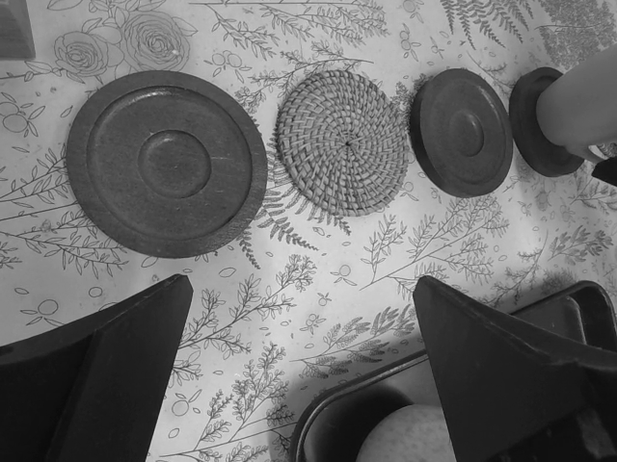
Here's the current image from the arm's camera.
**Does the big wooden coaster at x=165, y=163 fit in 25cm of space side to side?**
yes

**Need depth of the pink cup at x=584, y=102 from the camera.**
about 31.3cm

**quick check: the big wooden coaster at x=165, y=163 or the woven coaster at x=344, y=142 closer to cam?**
the big wooden coaster

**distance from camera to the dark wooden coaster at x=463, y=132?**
about 31.8cm

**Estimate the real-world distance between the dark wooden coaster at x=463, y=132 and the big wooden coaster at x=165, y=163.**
about 24.1cm

